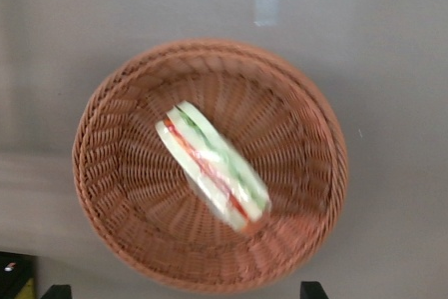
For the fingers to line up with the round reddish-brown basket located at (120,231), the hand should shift 96 millimeters left.
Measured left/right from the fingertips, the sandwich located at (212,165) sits 13 millimeters right.
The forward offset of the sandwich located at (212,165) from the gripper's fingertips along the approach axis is 215 millimeters.
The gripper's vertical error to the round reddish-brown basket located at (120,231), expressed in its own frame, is 97 millimeters down.
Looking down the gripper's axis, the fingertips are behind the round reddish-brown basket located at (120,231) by 285 millimeters.
